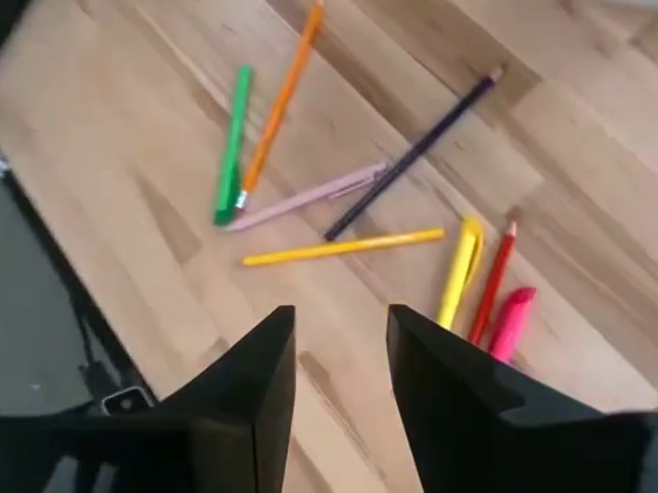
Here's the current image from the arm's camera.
point <167, 80> observed depth (inches): 15.6
point <251, 33> observed depth (inches): 14.5
point <516, 125> observed depth (inches): 11.9
point <507, 69> observed depth (inches): 11.9
point <140, 282> observed depth (inches): 15.9
point <394, 292> observed depth (inches): 12.9
range to point <144, 156> (inches): 15.9
